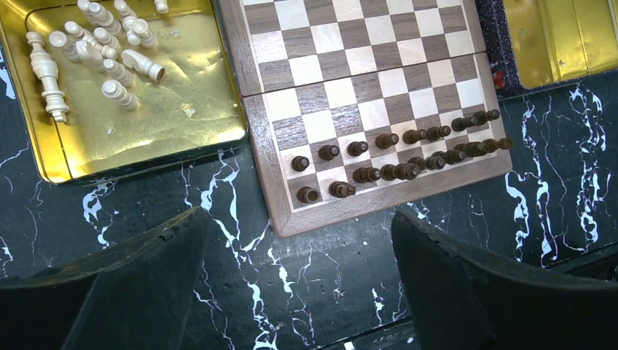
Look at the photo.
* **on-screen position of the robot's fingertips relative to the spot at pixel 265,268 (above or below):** above
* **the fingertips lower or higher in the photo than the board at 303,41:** lower
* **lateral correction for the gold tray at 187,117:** left
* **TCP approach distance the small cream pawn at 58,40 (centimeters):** 18
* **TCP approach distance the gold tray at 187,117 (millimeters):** 166
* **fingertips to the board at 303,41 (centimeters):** 23
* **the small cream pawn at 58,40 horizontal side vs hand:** left
